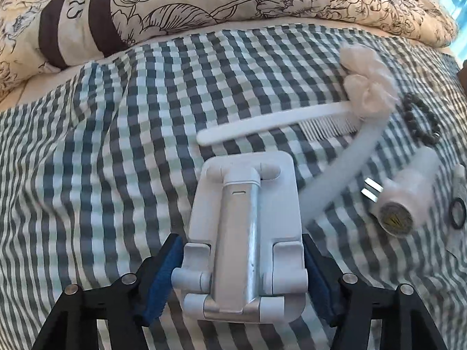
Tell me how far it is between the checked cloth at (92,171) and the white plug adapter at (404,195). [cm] About 23.3cm.
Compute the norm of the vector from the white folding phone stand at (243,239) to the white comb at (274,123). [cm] Roughly 10.4cm.
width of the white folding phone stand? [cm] Looks like 5.9cm.
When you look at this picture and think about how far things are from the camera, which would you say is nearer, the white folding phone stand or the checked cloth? Closer: the white folding phone stand
